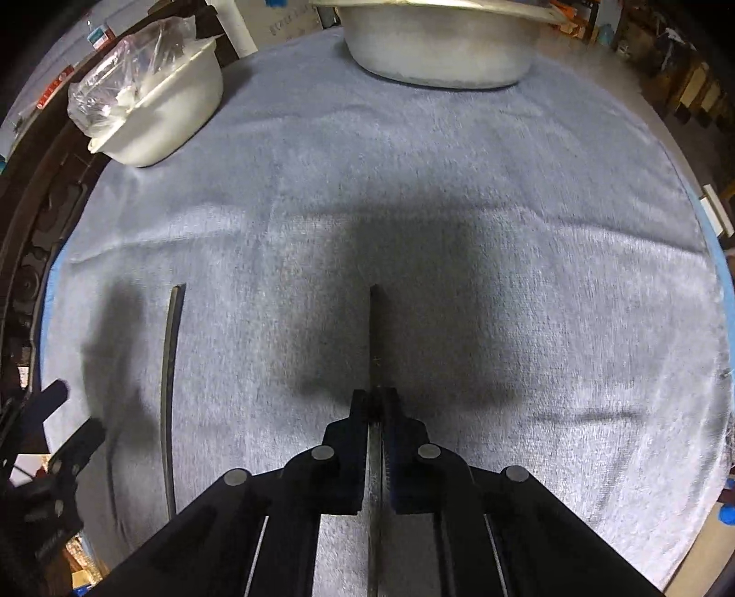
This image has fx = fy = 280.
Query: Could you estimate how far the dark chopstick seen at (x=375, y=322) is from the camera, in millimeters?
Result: 133 mm.
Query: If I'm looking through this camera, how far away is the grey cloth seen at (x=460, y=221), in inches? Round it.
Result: 5 in.
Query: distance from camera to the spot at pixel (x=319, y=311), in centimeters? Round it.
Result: 14 cm.
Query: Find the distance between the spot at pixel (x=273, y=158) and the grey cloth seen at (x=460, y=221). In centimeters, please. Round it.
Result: 14 cm.
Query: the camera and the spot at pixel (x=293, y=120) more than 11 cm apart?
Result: Yes.
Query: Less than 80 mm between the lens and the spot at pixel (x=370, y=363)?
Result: No.
